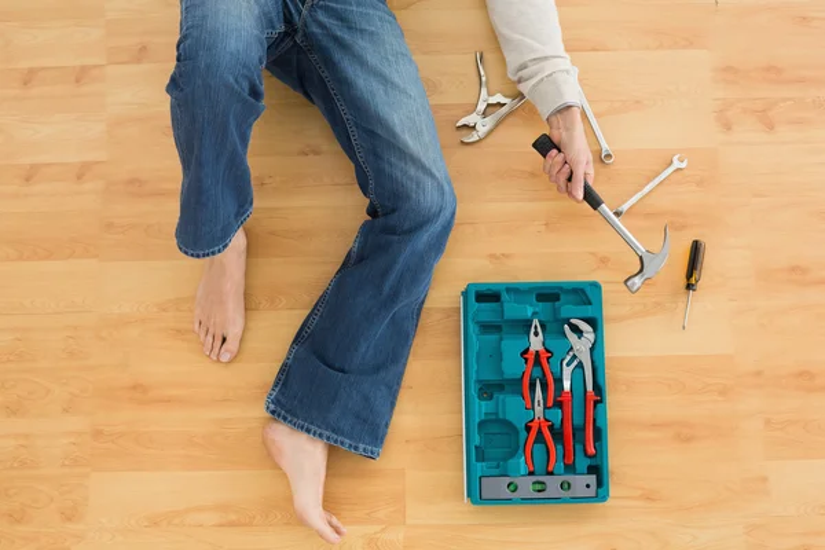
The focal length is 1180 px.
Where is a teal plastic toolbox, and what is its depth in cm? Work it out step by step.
Position in the image: (516, 407)
Edge pixels: (527, 283), (538, 503)
Size in the image = √((538 − 527)² + (503 − 283)²) = 220 px
Actual size ≈ 37.7 cm
Distance from the camera = focal length × actual size / size in the image = 1180 × 37.7 / 220 = 202.2 cm
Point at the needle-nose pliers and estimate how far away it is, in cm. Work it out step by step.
Position in the image: (535, 432)
Edge pixels: (534, 470), (536, 378)
Size in the image = √((536 − 534)² + (470 − 378)²) = 92 px
Actual size ≈ 15.6 cm
Distance from the camera = focal length × actual size / size in the image = 1180 × 15.6 / 92 = 200.1 cm
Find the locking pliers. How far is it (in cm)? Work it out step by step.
Position in the image: (481, 107)
Edge pixels: (475, 142), (481, 54)
Size in the image = √((481 − 475)² + (142 − 54)²) = 88 px
Actual size ≈ 15.9 cm
Distance from the camera = focal length × actual size / size in the image = 1180 × 15.9 / 88 = 213.2 cm
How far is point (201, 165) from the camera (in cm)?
177.8
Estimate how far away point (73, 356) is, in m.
2.09
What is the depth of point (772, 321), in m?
2.09
